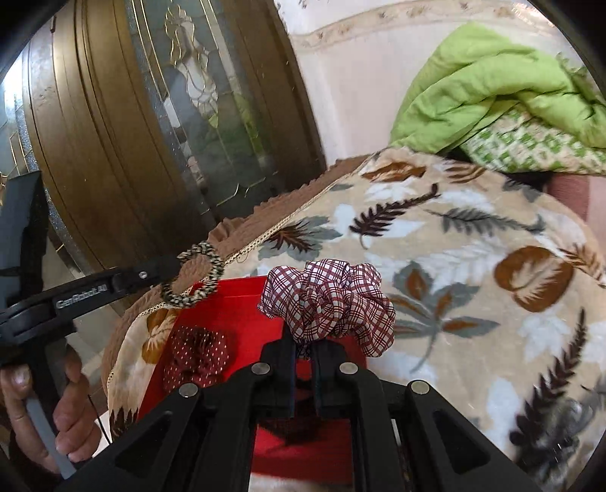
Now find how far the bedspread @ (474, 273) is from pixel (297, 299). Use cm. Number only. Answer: 28.0
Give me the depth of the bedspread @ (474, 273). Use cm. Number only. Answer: 25.2
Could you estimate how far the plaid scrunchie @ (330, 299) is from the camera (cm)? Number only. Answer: 10.6
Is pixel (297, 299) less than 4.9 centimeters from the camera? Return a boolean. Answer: false
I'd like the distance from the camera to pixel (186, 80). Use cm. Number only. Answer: 52.0
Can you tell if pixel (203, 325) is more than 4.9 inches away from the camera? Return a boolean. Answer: true
